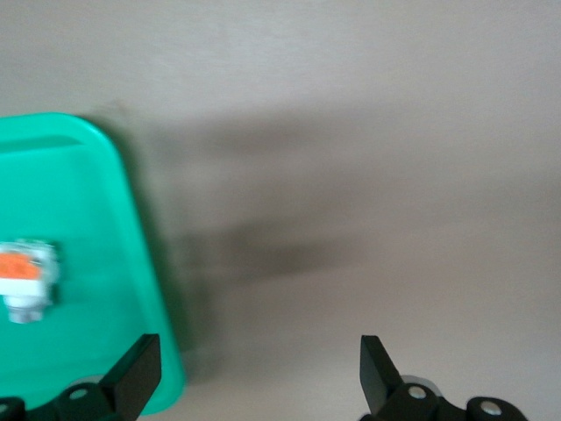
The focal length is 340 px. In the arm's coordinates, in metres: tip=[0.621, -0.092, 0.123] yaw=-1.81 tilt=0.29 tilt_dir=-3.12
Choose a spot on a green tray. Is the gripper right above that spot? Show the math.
Green tray: at (65, 192)
Going straight down, the gripper lands at: (258, 233)
Error right in the picture ≈ -0.146 m
Error up in the picture ≈ 0.044 m
Picture right, in the arm's axes = (cos(yaw), sin(yaw)) = (cos(-1.81), sin(-1.81)) = (-0.237, -0.972)
Picture up, in the arm's axes = (-sin(yaw), cos(yaw)) = (0.972, -0.237)
Move = error right × picture right + error up × picture up = -0.146 × (-0.237, -0.972) + 0.044 × (0.972, -0.237) = (0.077, 0.131) m
Goal = tip + move = (0.621, -0.092) + (0.077, 0.131) = (0.698, 0.039) m
Distance to move = √(0.077² + 0.131²) = 0.152 m
Lined up (within 0.02 m)? 0.152 ≥ 0.02, so no
